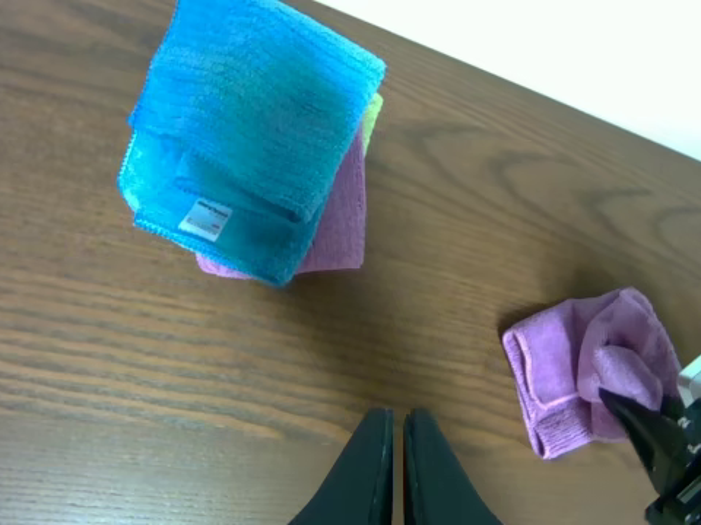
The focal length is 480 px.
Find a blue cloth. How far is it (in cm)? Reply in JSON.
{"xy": [260, 89], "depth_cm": 25.5}
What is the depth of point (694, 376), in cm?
25.9
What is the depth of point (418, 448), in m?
0.074
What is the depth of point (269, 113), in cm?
25.6
